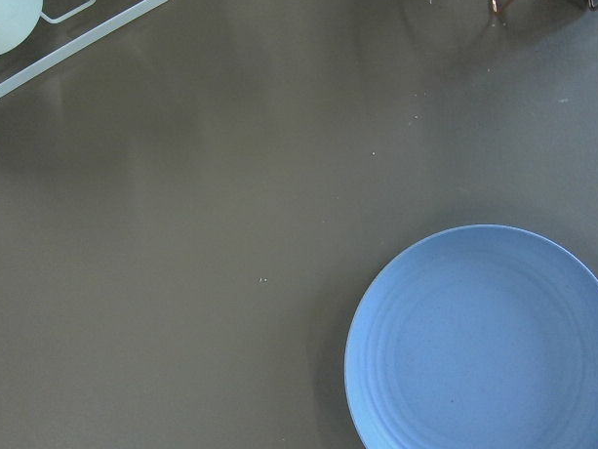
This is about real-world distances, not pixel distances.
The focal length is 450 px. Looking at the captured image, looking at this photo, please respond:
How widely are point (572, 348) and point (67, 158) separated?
44.5 centimetres

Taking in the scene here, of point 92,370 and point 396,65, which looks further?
point 396,65

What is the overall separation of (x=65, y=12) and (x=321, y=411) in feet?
1.297

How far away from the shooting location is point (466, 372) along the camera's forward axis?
372mm

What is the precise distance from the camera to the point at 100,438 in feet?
1.190

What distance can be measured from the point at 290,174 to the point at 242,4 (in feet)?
0.502

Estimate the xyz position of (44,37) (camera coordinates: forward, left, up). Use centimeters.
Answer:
(38.2, 21.5, 15.8)

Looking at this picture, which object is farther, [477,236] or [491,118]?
[491,118]

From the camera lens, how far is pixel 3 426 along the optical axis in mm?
361

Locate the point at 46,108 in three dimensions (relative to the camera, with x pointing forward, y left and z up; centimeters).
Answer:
(38.1, 21.2, 9.7)

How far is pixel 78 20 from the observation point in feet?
1.260

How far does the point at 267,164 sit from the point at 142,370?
0.197 metres

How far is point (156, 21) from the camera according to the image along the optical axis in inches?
15.28

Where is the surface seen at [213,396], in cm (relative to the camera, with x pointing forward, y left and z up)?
(36.7, 6.9, -13.9)

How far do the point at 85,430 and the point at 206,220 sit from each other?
0.637 feet

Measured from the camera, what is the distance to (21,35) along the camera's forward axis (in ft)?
0.970

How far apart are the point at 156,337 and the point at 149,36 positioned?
0.830ft

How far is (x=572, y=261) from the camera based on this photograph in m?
0.362

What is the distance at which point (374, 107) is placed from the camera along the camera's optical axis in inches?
15.26

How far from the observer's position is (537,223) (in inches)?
15.13
